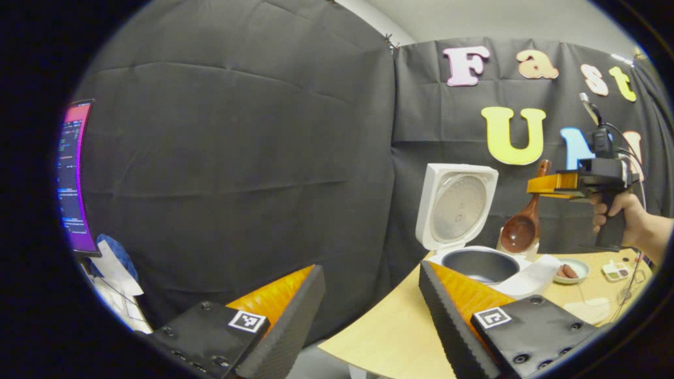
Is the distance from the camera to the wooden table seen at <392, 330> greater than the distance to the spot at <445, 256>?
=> no
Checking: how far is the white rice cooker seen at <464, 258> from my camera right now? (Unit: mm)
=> 524 mm
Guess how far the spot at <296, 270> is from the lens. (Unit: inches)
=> 31.4 in
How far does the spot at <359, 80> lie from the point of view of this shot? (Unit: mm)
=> 944 mm
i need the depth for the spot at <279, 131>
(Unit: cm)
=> 68.8 cm
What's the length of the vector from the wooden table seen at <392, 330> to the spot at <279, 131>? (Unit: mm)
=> 769 mm
